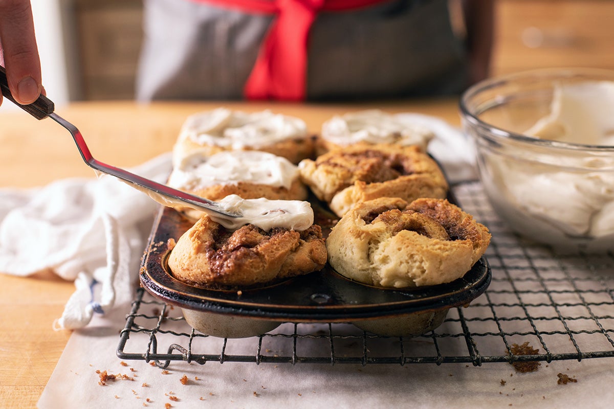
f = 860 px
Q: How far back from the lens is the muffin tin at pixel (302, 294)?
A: ~46.5 cm
